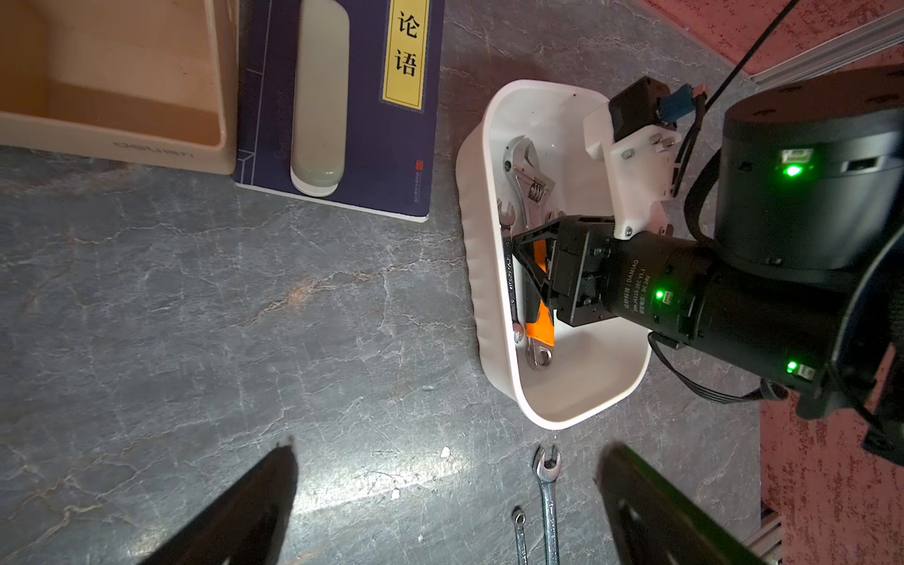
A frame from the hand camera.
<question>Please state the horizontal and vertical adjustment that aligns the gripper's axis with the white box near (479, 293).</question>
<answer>To center the white box near (479, 293) on the tool axis, the gripper moves 1.0 inches right and 1.5 inches down.</answer>
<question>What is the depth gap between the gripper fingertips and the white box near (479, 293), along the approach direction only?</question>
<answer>The approach-axis offset between the TCP and the white box near (479, 293) is 6.5 inches.</answer>
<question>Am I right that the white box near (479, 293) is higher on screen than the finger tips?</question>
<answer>Yes.</answer>
